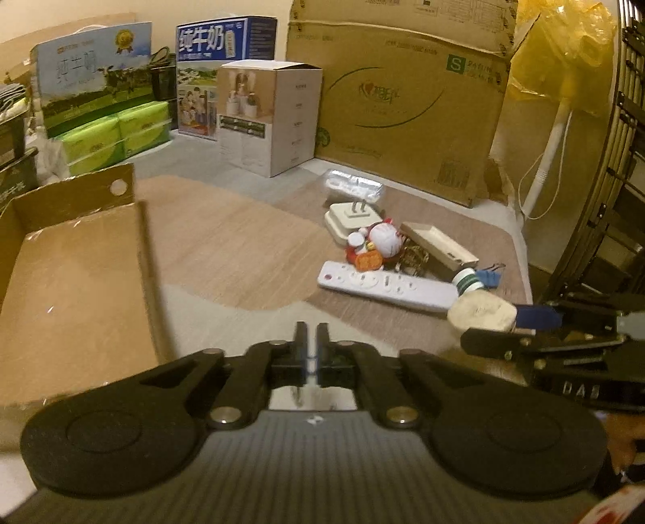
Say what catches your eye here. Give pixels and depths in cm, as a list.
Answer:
- open cardboard box (73, 274): 25.7 cm
- fan stand (548, 153): 66.3 cm

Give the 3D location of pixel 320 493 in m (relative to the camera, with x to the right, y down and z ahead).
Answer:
(0.001, 0.040, 0.039)

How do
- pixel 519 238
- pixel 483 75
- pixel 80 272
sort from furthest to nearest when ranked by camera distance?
pixel 519 238
pixel 483 75
pixel 80 272

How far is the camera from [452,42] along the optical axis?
0.337m

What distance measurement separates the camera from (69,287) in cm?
24.2

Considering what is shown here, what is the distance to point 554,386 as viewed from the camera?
98 mm

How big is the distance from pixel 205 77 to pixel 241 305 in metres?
0.509

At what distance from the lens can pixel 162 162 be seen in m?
0.499

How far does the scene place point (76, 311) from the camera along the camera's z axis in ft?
0.733

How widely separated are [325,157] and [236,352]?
1.418 feet

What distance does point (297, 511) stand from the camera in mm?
34

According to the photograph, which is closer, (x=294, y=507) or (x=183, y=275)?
(x=294, y=507)

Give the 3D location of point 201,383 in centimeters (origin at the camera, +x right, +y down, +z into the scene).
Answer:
(-3.1, 3.5, 7.3)

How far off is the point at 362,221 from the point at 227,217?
6.76 inches

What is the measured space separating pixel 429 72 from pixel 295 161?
279mm

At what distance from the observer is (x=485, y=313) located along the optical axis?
17.7 centimetres

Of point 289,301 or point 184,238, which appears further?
point 184,238

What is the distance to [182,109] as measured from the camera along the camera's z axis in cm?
59.3
